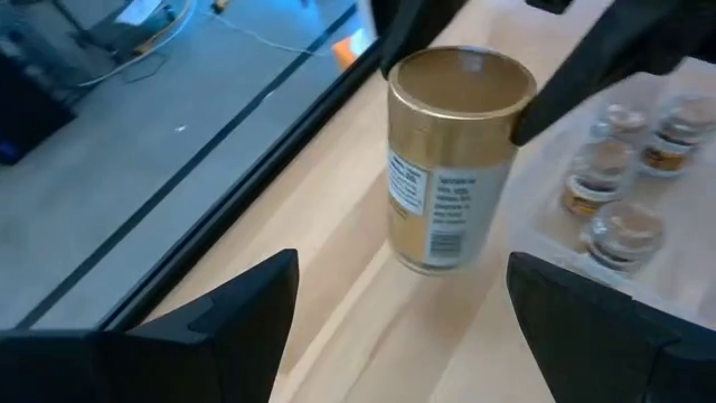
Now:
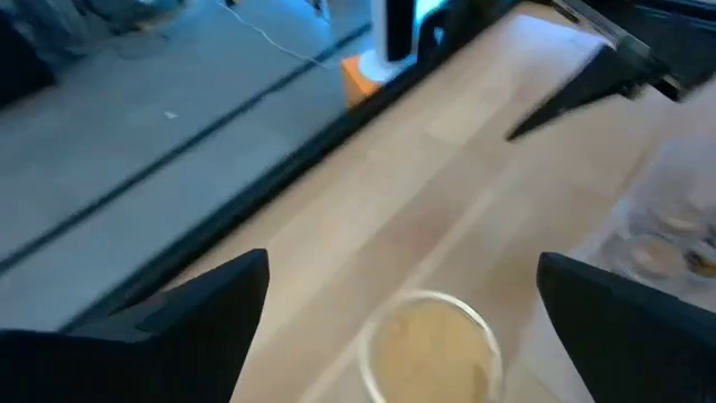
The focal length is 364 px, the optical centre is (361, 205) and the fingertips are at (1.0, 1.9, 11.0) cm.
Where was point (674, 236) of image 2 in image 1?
[629, 134]
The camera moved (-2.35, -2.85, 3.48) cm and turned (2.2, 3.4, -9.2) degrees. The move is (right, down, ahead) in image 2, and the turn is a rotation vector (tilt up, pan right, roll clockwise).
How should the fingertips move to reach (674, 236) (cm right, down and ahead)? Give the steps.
Same point in image 1: (629, 134)
Lens distortion: small
With the camera's turn undone = (629, 134) rotated by (-2.2, -3.4, 9.2) degrees = (602, 191)
Shift in x = 602 - 674 = -72 px
Pixels from centre = 602 - 361 = 241 px
Depth = (focal length * move right - pixels from centre * move ahead) / shift = (364 * (-2.35) - 241 * 3.48) / (-72) = (-855.4 - 838.68) / (-72) = -1694.08 / (-72) = 23.5 cm
Right of the camera ≈ 20.5 cm
Down from the camera ≈ 2.1 cm
From the fingertips = (right, down, depth) - fingertips = (20.5, 2.1, 23.5) - (1.0, 1.9, 11.0) = (19.5, 0.2, 12.5) cm
If I closed now, would that point be between the fingertips? no
